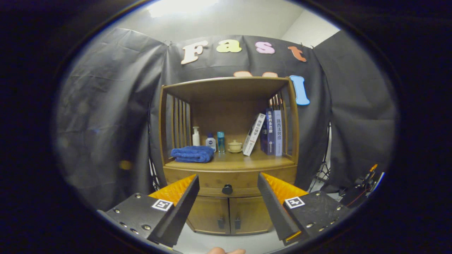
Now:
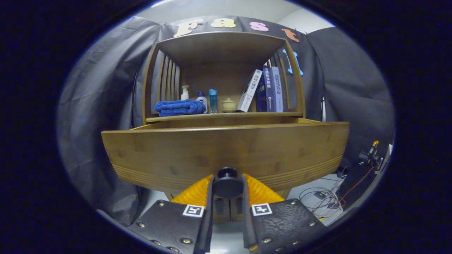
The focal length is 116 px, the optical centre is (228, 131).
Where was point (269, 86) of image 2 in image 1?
[271, 131]
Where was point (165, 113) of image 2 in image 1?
[180, 159]
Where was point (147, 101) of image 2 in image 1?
[163, 151]
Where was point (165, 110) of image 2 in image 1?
[180, 157]
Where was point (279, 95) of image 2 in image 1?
[279, 140]
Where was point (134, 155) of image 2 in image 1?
hidden
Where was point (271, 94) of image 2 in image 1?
[272, 138]
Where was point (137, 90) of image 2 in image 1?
[151, 122]
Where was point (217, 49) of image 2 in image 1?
[222, 92]
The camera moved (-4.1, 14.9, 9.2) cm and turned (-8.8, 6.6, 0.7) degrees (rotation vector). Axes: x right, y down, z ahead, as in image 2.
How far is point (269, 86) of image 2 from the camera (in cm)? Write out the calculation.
In image 1: (271, 131)
Lens distortion: too large to triangulate
Depth by eye ≈ 47.6 cm
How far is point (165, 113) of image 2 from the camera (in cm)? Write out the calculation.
In image 1: (180, 159)
Lens distortion: too large to triangulate
Depth by eye ≈ 36.3 cm
